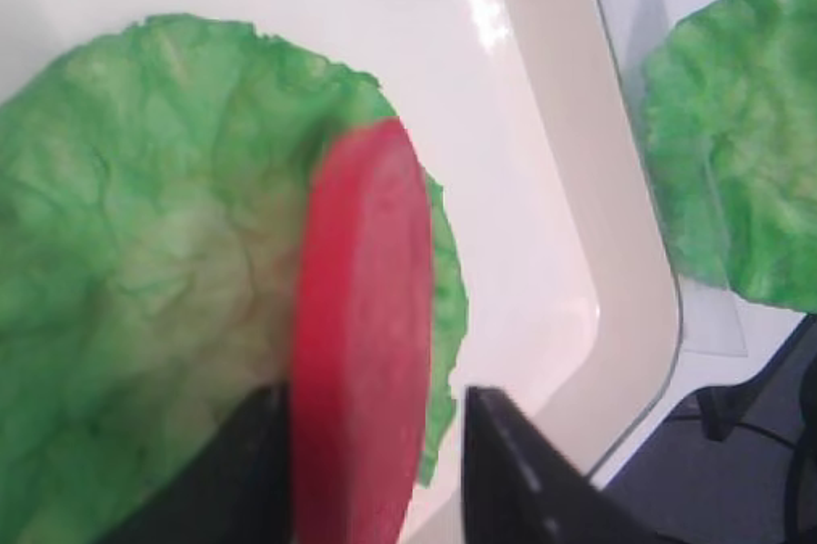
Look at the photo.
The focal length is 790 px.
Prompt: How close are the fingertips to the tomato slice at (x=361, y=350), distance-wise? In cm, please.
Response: 1.3 centimeters

